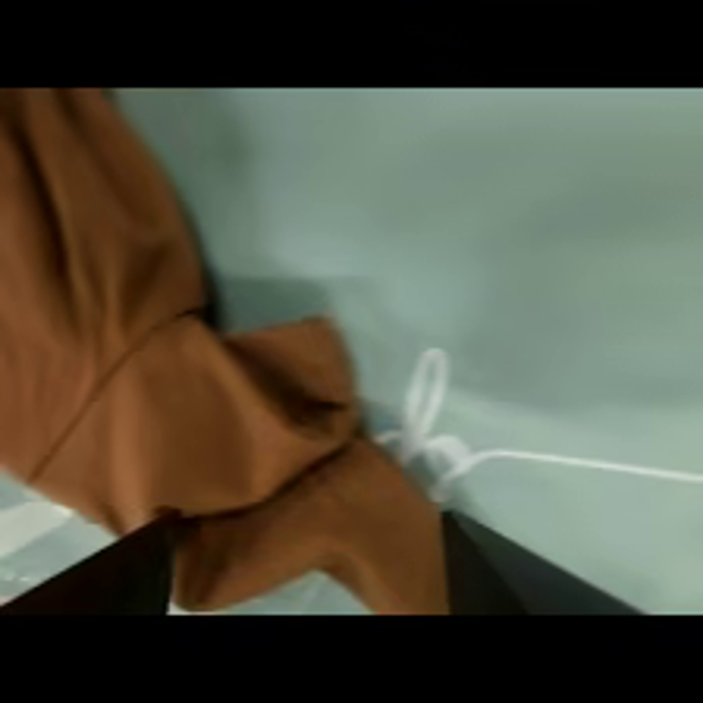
camera to the spot at pixel (149, 133) distance pls
Answer in m.
0.205 m
Judging by depth only, is the spot at pixel (243, 177) nearer to the viewer than the spot at pixel (208, 321)?
yes
Figure out whether the spot at pixel (381, 296) or the spot at pixel (610, 208) is nearer the camera.
the spot at pixel (610, 208)
How far is the spot at pixel (299, 180) from where the picture was taken? Answer in m.
0.184 m
Looking at this photo, what's the depth of the spot at pixel (340, 258)? Answer in m.
0.186 m
